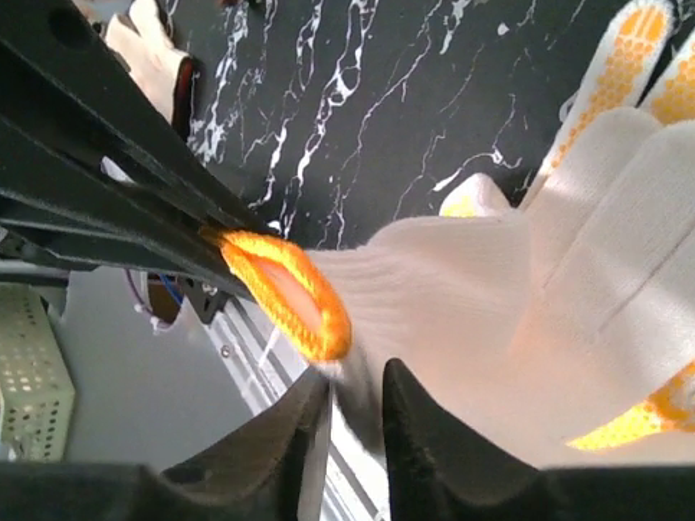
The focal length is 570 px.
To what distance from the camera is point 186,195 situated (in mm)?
148

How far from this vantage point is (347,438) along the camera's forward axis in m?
0.333

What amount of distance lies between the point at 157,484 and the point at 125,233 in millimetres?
119

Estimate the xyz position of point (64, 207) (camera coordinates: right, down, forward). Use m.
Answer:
(-0.065, -0.012, 0.132)

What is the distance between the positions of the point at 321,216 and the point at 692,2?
219 mm

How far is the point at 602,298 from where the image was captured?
20.3 centimetres

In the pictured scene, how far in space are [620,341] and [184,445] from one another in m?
0.400

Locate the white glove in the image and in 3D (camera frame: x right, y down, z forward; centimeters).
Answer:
[583,278], at (8.8, 0.7, 20.8)

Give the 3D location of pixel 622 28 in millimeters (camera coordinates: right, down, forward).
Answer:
(103, -87, 212)

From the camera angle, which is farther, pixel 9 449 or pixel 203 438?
pixel 9 449

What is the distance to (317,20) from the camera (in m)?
0.368

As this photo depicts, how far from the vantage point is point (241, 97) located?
1.435ft

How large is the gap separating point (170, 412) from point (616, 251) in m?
0.428

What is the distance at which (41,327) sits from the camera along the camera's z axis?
0.797 metres

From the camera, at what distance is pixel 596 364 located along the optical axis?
0.201m

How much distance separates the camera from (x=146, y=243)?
0.147m

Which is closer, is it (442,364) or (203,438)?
(442,364)

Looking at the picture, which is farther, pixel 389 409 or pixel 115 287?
pixel 115 287
